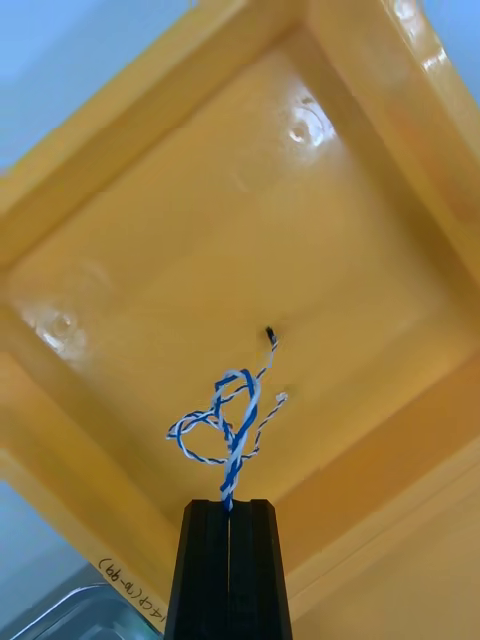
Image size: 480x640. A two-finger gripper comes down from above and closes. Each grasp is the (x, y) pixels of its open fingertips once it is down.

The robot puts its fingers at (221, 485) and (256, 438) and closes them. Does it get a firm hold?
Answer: Yes

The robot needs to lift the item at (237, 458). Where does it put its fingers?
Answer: [[203, 477], [277, 443]]

